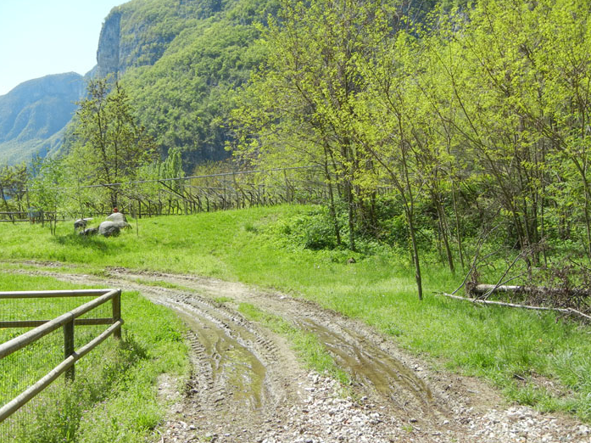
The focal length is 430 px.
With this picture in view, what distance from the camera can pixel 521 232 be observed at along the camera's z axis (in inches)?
590

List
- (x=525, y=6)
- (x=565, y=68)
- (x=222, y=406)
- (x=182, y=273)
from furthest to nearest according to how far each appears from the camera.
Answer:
(x=182, y=273) > (x=525, y=6) > (x=565, y=68) > (x=222, y=406)

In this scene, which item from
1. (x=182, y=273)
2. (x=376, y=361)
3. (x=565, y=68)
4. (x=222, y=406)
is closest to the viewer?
(x=222, y=406)

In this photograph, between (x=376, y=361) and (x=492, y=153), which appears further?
(x=492, y=153)

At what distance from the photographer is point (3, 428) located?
3991 mm

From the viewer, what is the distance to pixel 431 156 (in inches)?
453

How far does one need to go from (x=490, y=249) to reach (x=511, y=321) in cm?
811

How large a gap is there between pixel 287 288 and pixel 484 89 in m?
7.55

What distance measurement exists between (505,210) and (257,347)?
8483mm

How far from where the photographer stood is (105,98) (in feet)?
110

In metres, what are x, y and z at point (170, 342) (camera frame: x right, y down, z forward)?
(-2.36, 2.27, 8.02)

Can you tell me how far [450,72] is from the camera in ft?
34.3

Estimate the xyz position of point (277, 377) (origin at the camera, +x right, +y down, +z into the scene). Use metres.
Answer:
(-0.28, 2.42, 6.66)

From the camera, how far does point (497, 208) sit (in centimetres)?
1431

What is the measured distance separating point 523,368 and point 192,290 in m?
9.02

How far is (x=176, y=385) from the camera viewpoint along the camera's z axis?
6.25 meters

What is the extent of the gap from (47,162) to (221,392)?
20.3 meters

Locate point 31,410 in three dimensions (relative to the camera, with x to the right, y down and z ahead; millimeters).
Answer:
(-2806, 2008, 4509)

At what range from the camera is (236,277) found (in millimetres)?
14302

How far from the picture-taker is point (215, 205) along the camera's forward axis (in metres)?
30.0

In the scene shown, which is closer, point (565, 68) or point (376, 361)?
point (376, 361)

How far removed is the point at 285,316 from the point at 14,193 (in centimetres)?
5463

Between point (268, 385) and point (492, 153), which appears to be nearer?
point (268, 385)
